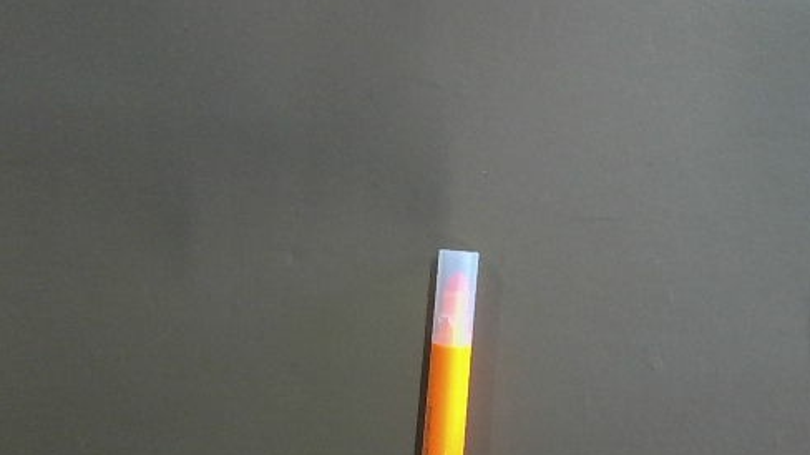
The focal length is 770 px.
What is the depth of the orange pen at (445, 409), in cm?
28.9
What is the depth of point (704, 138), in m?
0.312
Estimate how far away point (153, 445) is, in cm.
29.4
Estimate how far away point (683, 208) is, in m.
0.309
